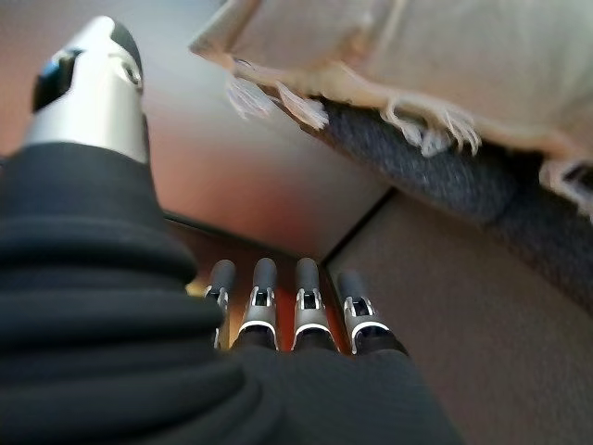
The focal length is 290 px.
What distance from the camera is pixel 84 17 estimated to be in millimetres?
626

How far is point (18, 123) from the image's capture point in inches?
27.83

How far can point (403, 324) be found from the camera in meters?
0.803

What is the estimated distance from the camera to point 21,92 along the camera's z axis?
0.676 m

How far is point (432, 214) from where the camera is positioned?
85.6cm

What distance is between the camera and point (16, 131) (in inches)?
28.12

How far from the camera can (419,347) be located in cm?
74.8

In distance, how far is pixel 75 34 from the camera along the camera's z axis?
638 mm
